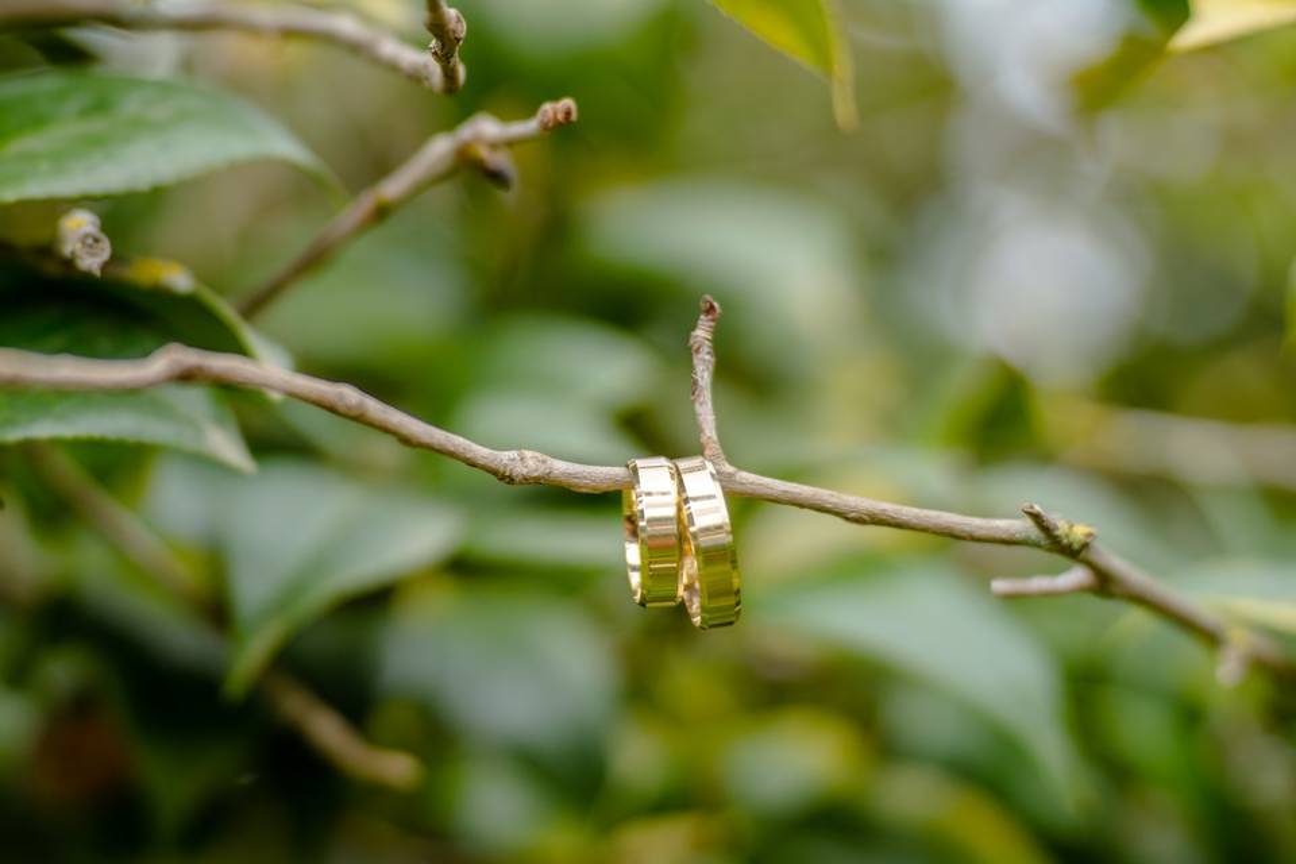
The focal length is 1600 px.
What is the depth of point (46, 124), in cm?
21.6
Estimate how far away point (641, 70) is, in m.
0.345
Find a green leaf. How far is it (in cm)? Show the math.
Pixel: (297, 544)
Edges: (154, 517), (454, 544)
Size in the image = sqrt((454 - 154)^2 + (544 - 517)^2) = 301 px
Real size: about 5.0 cm
Depth = focal length * real size / size in the image = 1600 * 5.0 / 301 = 26.6 cm
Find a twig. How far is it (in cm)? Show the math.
Pixel: (186, 590)
Edges: (33, 444), (411, 787)
Size in the image = sqrt((411 - 33)^2 + (787 - 444)^2) = 510 px
Real size: about 8.7 cm
Depth = focal length * real size / size in the image = 1600 * 8.7 / 510 = 27.3 cm
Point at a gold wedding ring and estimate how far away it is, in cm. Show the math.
Pixel: (706, 547)
Edges: (695, 456), (717, 625)
Size in the image = sqrt((717 - 695)^2 + (625 - 456)^2) = 170 px
Real size: about 2.0 cm
Depth = focal length * real size / size in the image = 1600 * 2.0 / 170 = 18.8 cm
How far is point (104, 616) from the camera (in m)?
0.284
